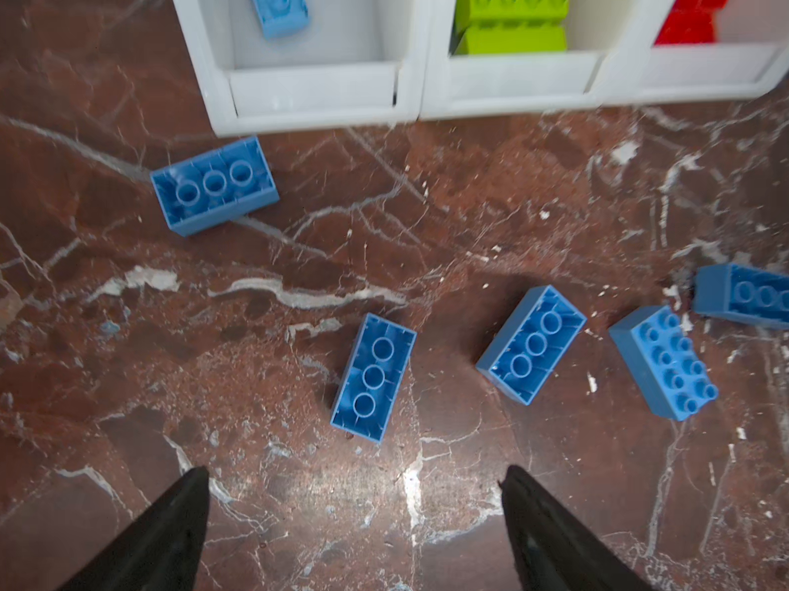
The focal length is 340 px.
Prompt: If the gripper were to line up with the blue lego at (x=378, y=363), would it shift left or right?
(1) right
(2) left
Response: 1

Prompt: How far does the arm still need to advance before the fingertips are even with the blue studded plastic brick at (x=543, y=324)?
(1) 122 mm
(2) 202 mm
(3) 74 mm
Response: 1

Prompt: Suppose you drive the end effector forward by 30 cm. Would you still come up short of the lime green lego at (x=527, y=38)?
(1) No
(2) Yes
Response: 1

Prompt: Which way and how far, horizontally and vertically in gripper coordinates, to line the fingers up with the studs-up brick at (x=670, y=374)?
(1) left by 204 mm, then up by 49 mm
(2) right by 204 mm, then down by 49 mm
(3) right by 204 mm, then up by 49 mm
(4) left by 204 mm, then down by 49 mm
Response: 2

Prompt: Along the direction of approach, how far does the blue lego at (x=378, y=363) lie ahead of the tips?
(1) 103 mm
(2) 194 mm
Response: 1

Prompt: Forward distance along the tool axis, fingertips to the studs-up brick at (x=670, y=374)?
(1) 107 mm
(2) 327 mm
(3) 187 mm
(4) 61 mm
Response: 1

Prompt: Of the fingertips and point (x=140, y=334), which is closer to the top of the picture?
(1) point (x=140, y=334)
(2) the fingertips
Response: 1

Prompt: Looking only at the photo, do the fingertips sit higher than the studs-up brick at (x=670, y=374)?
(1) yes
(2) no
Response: 2

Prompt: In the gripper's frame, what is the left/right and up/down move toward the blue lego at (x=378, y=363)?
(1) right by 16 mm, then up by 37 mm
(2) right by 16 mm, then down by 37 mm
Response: 2

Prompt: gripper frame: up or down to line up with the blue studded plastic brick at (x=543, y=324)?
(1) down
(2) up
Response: 1

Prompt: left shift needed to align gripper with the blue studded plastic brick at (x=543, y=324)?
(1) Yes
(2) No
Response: 2

